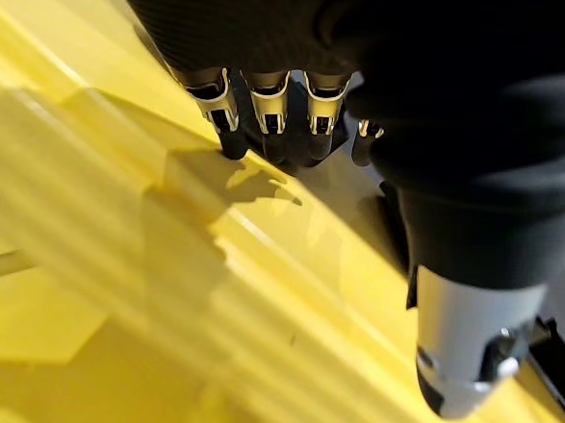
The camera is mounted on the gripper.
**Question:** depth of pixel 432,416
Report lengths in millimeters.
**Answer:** 124

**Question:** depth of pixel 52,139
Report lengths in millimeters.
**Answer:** 98

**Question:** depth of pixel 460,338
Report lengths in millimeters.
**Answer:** 69

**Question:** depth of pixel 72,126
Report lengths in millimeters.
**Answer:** 100

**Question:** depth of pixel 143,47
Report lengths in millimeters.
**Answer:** 183

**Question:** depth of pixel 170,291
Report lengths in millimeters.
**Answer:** 112

